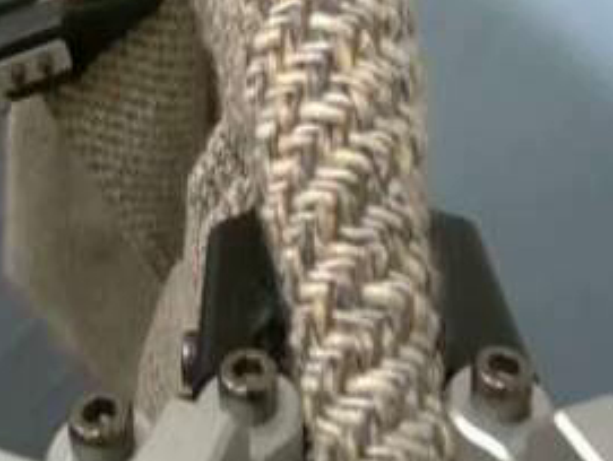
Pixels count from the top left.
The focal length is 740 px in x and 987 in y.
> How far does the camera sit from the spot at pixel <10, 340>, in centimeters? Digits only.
80.5
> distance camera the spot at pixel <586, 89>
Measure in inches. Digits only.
24.6
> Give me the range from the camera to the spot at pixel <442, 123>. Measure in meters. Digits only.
0.710
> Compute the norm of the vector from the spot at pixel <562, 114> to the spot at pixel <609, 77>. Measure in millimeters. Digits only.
43
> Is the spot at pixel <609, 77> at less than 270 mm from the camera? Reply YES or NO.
NO.
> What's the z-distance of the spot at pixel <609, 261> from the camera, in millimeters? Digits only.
644
